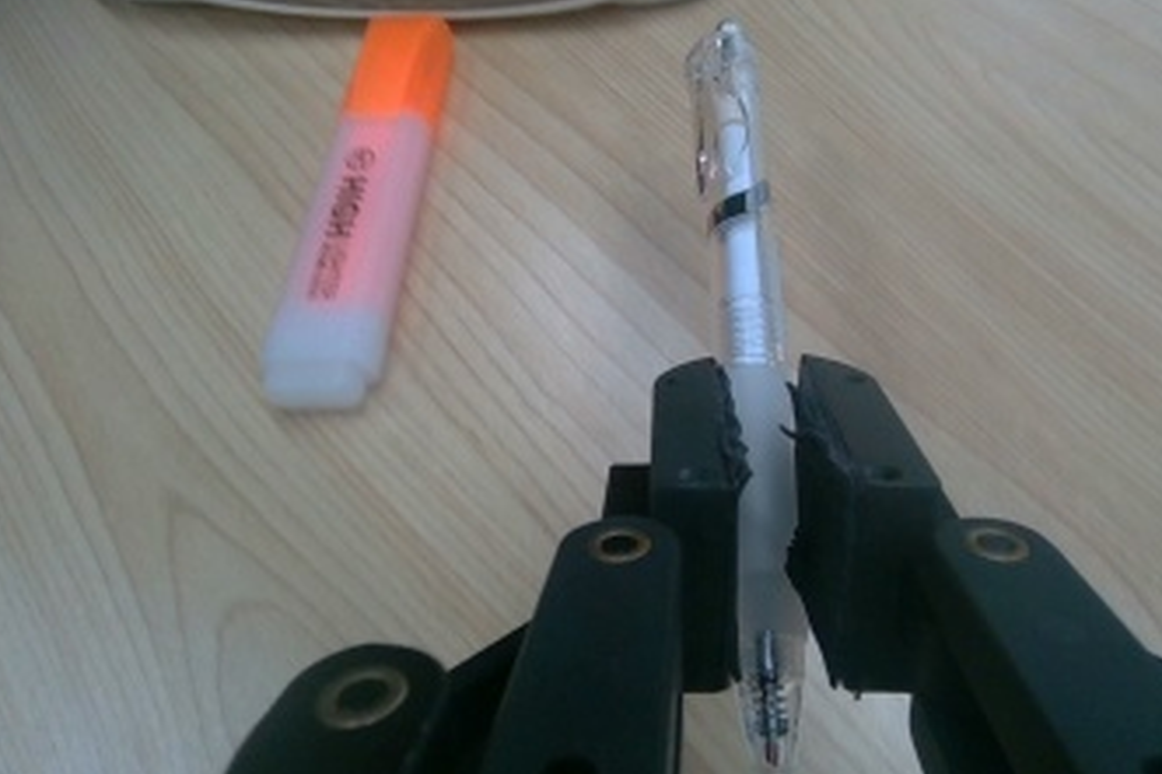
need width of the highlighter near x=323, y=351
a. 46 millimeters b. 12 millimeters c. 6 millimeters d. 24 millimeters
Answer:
d
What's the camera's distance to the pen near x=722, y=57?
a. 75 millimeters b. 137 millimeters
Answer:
b
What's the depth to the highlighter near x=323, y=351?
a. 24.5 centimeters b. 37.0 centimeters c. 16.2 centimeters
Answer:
c
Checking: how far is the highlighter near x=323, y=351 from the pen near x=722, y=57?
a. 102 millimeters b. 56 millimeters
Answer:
a
